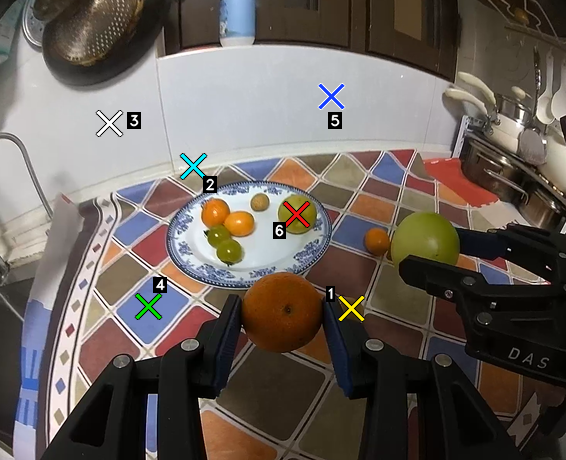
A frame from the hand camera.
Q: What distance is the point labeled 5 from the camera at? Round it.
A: 39 cm.
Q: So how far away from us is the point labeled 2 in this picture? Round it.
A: 39 cm.
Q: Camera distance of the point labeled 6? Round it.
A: 29 cm.
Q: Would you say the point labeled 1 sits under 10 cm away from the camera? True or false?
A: False.
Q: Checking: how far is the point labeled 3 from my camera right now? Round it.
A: 29 cm.
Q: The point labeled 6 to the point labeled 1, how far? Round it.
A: 13 cm.
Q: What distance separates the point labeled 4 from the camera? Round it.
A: 22 cm.
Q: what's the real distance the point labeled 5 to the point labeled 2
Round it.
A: 28 cm.
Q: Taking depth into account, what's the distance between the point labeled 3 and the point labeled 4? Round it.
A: 30 cm.
